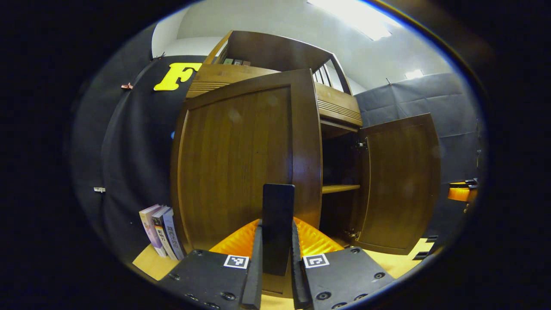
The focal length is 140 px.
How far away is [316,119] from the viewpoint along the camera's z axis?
0.505 ft

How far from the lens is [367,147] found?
38.7 cm

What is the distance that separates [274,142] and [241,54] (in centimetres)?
78.4

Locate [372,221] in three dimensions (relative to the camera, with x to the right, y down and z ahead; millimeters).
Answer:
(332, 247, 334)

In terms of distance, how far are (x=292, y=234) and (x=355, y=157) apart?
44.9cm

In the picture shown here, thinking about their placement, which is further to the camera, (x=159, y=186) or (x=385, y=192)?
(x=159, y=186)

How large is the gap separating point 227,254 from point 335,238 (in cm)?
60.4

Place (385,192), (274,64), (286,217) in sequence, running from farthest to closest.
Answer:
(274,64), (385,192), (286,217)

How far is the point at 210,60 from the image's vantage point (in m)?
0.308

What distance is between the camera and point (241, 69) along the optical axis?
311 mm

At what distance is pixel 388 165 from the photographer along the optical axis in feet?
1.088

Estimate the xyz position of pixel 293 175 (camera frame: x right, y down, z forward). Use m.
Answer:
(0.022, 0.024, 0.158)

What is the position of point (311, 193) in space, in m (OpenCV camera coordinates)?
(0.042, 0.046, 0.147)

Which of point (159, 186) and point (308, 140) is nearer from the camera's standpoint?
point (308, 140)

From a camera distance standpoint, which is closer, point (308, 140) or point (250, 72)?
point (308, 140)

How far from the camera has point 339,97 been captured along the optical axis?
41.1 centimetres

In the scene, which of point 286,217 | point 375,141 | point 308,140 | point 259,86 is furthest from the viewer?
point 375,141

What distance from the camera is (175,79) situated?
1.904 feet

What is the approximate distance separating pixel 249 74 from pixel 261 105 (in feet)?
0.754

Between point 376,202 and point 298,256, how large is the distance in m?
0.425

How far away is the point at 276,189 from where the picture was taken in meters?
0.120

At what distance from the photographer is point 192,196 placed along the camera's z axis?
0.203 m

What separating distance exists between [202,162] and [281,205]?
0.512 feet
